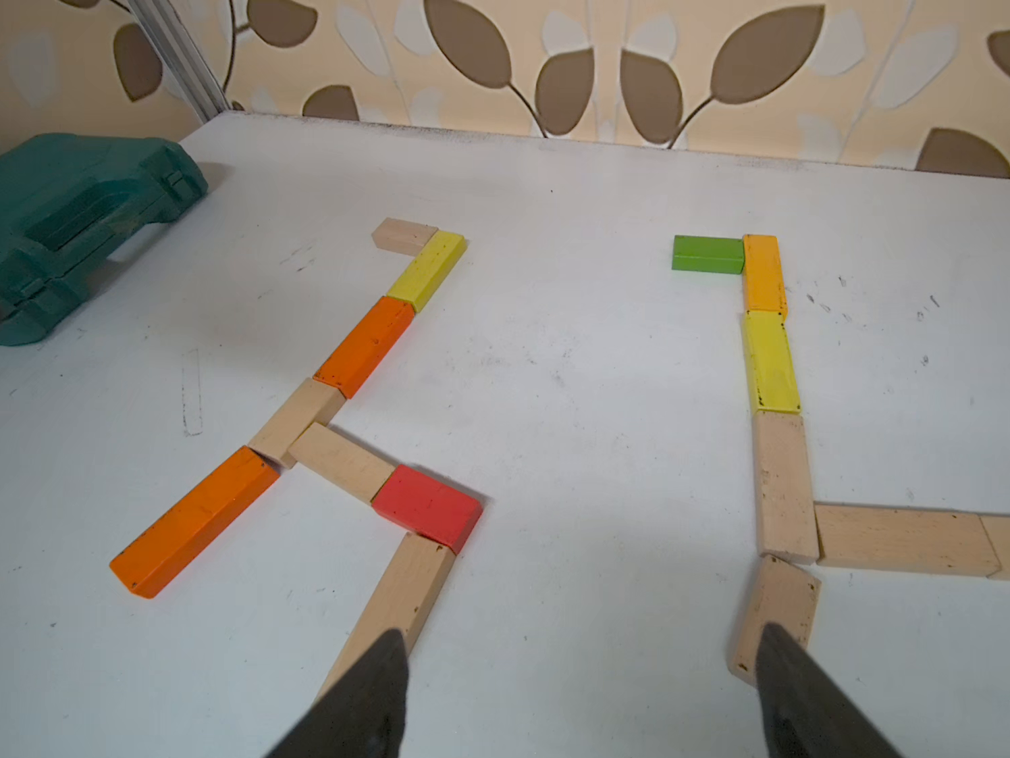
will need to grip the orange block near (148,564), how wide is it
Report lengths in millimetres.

approximately 34 millimetres

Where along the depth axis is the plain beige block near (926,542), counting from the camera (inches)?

approximately 10.1 inches

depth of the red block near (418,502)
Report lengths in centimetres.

approximately 28.4 centimetres

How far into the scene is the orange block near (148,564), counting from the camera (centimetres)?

approximately 27.2 centimetres

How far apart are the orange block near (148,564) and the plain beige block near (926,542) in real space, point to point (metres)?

approximately 0.455 metres

